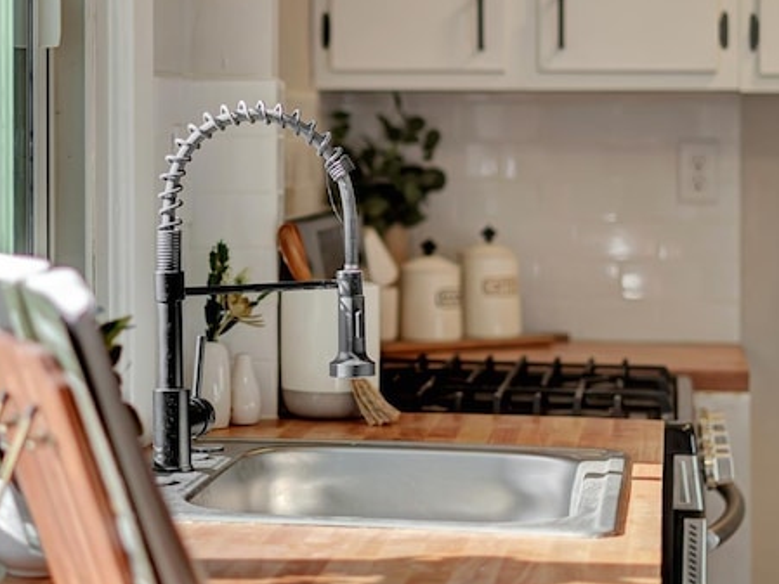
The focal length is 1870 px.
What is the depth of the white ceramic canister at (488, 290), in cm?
386.5
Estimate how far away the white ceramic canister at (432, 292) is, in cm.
376.6
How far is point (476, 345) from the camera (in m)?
3.762
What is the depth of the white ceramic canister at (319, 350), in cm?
306.1
